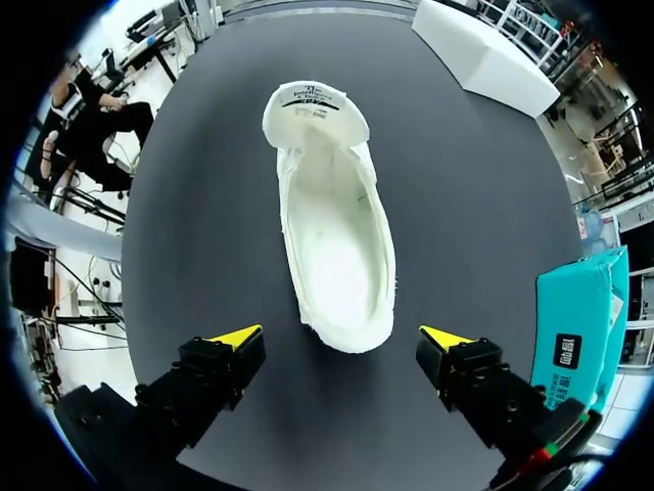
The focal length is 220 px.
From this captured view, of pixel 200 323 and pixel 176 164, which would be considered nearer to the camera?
pixel 200 323

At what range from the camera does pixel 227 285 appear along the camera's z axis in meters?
0.224

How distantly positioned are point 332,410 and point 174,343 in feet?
0.740

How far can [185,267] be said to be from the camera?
22.3 cm

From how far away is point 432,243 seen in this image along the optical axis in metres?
0.246

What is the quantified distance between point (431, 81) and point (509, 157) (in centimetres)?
21.7

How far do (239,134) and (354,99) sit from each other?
18.5 centimetres

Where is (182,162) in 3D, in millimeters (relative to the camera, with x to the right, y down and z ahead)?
(-249, -140, 246)

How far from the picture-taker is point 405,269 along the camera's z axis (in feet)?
0.784

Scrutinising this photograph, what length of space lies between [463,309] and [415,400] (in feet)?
0.434

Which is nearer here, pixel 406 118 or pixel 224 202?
pixel 224 202

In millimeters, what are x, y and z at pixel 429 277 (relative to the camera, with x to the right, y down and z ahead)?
(105, 31, 239)

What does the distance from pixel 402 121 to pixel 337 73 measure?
16.1 cm

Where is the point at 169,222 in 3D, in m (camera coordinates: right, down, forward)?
(-0.244, -0.041, 0.230)

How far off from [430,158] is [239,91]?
0.349 m

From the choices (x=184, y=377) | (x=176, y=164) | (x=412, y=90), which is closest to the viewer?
(x=184, y=377)

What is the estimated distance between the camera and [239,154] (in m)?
0.252

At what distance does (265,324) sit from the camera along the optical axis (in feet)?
0.721

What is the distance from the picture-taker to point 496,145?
0.945 ft

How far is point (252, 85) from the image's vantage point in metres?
0.280

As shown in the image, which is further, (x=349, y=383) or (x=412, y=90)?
(x=412, y=90)

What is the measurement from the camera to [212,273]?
0.225m

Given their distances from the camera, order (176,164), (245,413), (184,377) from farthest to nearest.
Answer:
(176,164), (245,413), (184,377)
